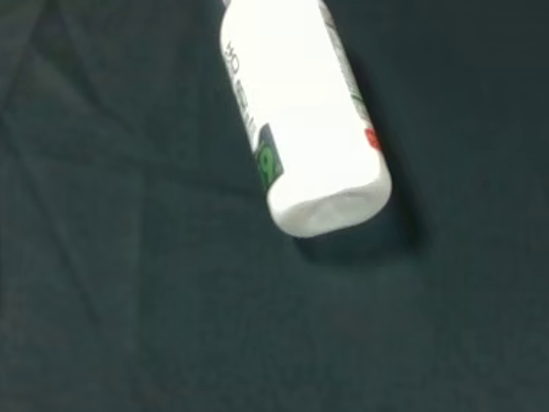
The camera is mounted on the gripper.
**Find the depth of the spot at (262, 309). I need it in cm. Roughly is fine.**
Somewhere near 39 centimetres.

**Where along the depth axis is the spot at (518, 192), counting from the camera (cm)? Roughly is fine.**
About 41 centimetres.

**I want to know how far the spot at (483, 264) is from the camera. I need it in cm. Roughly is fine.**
It's about 39 centimetres away.

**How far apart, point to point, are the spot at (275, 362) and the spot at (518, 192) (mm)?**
About 139 millimetres, straight-line.

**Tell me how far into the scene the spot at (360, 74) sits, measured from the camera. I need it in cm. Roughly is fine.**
It's about 44 centimetres away.

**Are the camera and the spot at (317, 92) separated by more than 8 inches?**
Yes

